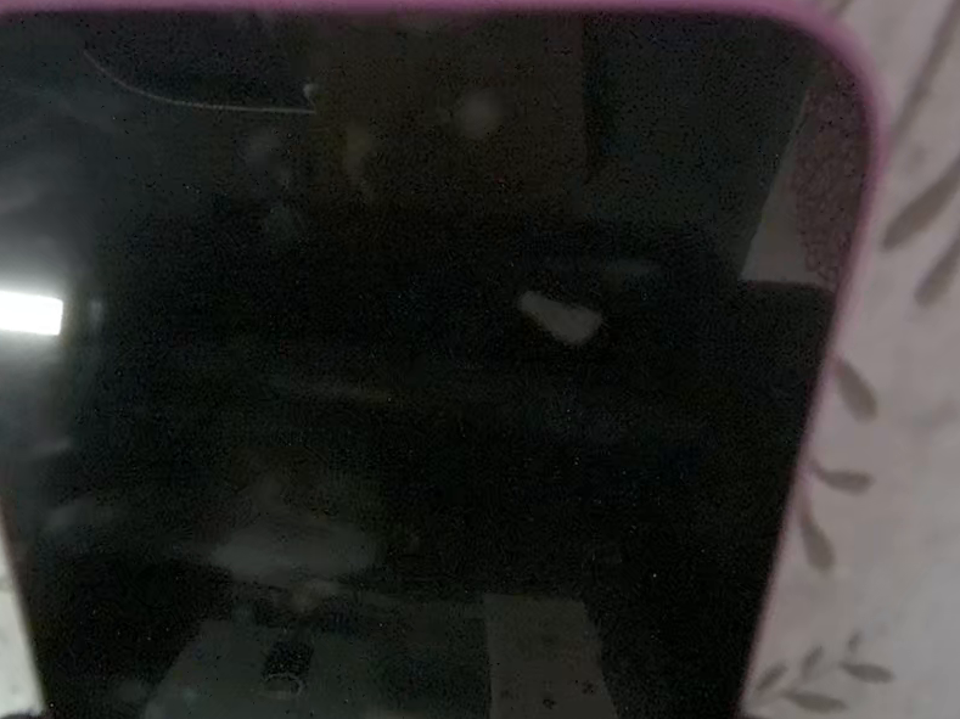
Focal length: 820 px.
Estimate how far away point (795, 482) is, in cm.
6.7
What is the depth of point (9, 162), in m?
0.060
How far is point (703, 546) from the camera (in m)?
0.071
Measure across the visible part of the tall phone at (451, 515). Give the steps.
True size ≈ 6.8 cm
Edges: (0, 515), (782, 515)
Apparent size = 782 − 0 = 782 px
